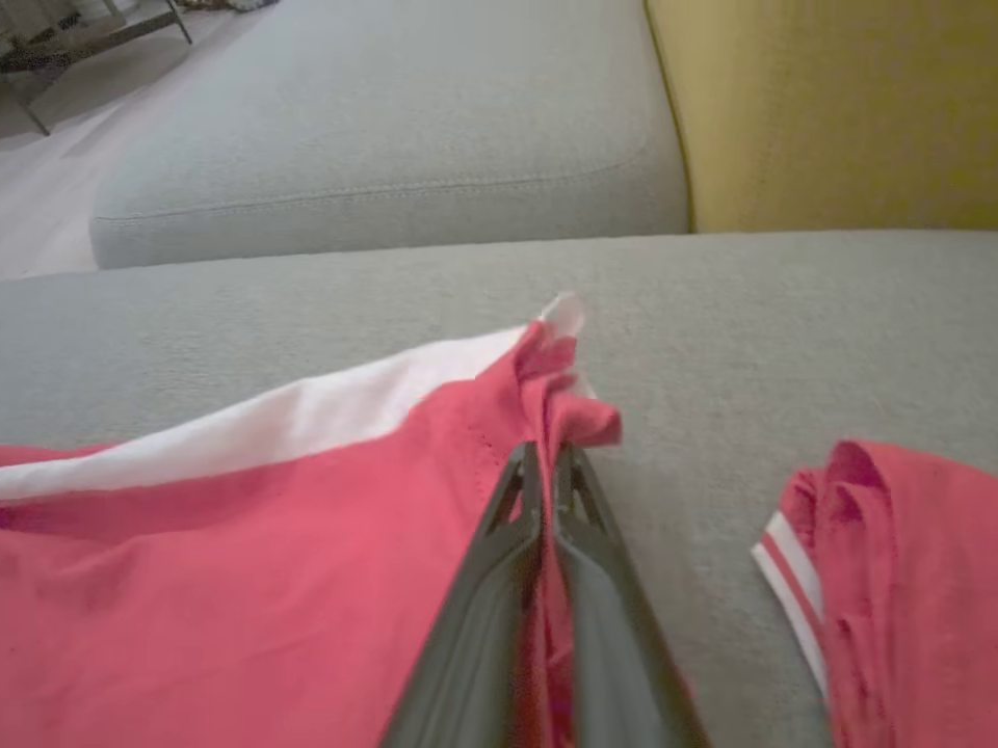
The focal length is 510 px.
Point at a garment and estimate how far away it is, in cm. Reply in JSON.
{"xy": [992, 598], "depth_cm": 10.8}
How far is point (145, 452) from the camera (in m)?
0.160
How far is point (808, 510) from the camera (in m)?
0.147
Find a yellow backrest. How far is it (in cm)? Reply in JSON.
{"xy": [881, 112], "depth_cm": 29.5}
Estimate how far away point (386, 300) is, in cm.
25.2
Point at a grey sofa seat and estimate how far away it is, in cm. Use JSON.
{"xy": [404, 123], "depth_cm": 42.3}
